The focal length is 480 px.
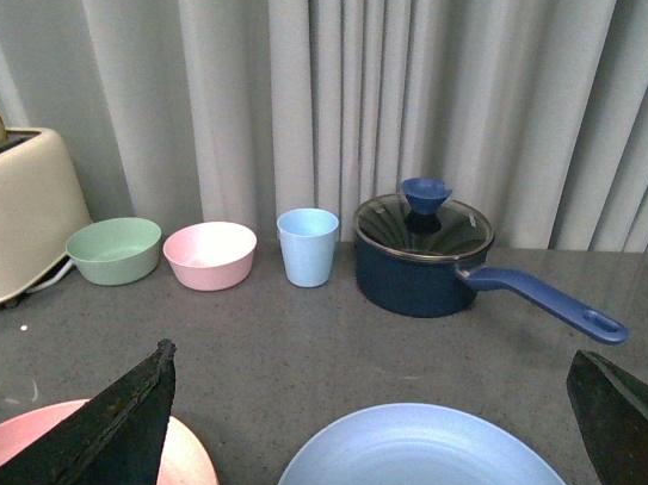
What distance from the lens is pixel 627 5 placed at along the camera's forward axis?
20.60 inches

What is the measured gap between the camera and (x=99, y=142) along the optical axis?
0.684m

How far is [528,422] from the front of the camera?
0.419 metres

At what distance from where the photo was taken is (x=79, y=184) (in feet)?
2.314

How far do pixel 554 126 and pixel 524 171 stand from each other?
0.075 metres

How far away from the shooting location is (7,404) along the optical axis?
0.433 meters

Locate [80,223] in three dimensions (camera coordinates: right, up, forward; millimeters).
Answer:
(-341, 27, 666)

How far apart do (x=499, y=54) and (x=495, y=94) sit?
4.8cm

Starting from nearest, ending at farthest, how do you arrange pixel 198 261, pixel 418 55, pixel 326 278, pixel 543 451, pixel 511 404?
1. pixel 543 451
2. pixel 511 404
3. pixel 418 55
4. pixel 326 278
5. pixel 198 261

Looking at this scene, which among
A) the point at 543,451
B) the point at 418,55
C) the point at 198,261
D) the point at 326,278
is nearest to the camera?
the point at 543,451

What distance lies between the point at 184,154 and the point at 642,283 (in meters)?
0.645

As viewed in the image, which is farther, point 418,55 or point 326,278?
point 326,278

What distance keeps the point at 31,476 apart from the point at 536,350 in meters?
0.515

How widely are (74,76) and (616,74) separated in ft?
2.225

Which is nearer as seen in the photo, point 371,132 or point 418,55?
point 418,55

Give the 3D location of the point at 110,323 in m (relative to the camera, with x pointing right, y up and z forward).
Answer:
(-0.241, -0.092, 0.533)

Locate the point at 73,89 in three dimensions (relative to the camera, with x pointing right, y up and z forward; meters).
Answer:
(-0.339, 0.207, 0.648)

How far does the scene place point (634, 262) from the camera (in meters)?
0.655

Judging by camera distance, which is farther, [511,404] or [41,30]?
[41,30]

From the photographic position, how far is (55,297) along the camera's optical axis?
22.63 inches

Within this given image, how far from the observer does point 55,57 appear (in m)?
0.622

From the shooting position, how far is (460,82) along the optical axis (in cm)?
59.8

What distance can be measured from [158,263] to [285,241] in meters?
0.196
